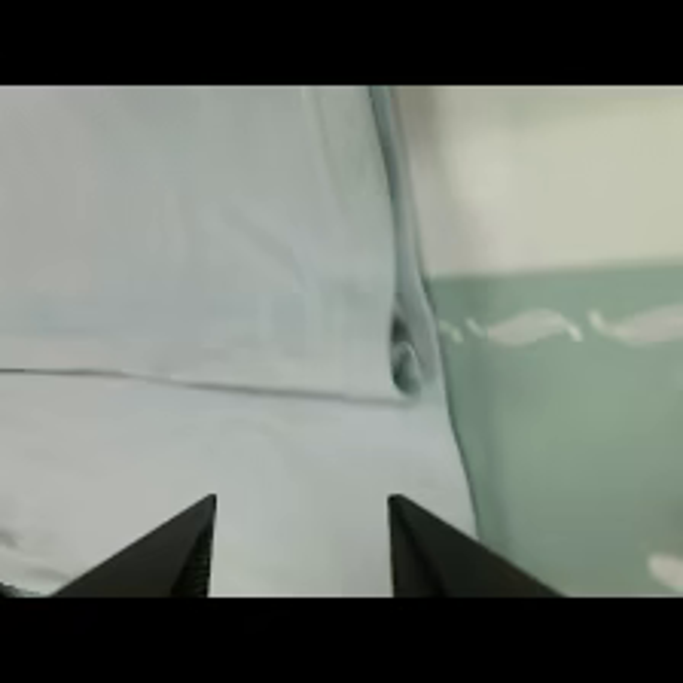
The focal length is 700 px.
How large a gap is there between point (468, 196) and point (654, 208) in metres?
0.049

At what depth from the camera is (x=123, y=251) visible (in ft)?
0.927

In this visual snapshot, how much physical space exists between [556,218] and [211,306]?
135 mm

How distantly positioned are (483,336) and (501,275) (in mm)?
23

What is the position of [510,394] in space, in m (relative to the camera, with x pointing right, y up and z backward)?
(0.072, -0.005, -0.235)

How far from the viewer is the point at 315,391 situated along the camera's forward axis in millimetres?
277

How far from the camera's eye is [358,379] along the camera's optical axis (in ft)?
0.862

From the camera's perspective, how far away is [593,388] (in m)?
0.219

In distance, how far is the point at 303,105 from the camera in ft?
0.689

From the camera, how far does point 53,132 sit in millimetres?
263

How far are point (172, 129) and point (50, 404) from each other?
18.6cm

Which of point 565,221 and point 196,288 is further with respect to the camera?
point 196,288

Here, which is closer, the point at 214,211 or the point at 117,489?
the point at 214,211

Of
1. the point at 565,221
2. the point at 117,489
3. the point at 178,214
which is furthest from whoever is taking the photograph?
the point at 117,489

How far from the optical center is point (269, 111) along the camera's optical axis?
21.6 centimetres

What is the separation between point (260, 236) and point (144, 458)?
0.158 metres

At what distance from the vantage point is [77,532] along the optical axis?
1.408ft

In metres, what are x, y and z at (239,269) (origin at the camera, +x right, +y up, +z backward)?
(-0.021, 0.041, -0.259)

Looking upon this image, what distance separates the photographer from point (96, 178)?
266 millimetres

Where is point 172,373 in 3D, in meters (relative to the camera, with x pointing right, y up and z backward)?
(-0.055, 0.003, -0.311)

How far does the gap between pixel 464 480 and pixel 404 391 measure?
43mm

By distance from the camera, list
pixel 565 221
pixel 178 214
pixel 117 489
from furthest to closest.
pixel 117 489 > pixel 178 214 > pixel 565 221

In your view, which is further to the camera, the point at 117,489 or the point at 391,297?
the point at 117,489
